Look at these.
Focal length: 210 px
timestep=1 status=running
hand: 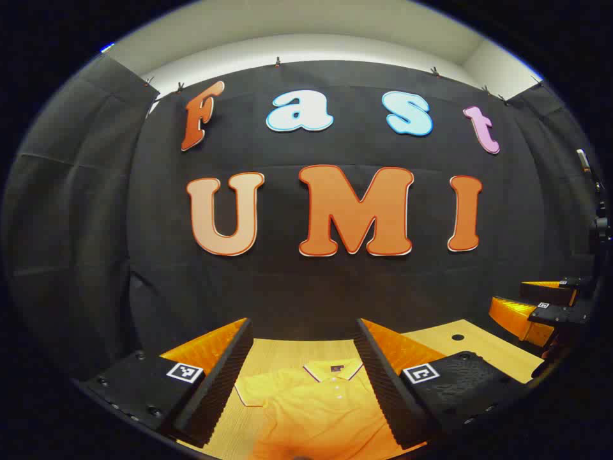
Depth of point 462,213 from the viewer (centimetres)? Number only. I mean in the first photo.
62.2
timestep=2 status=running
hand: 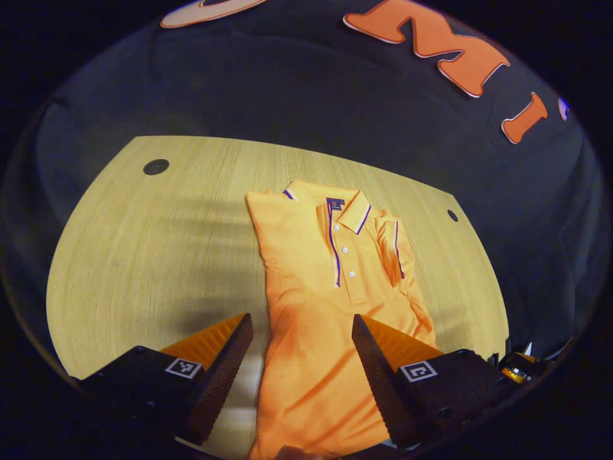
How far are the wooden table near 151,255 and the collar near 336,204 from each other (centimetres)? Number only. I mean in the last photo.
33.6
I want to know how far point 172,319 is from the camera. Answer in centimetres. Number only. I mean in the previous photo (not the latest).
64.3
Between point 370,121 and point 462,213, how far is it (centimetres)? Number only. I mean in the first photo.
53.2
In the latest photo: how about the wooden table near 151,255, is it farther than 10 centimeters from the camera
Yes
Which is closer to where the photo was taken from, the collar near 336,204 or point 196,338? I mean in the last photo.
point 196,338
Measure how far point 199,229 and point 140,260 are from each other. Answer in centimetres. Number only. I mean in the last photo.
10.9
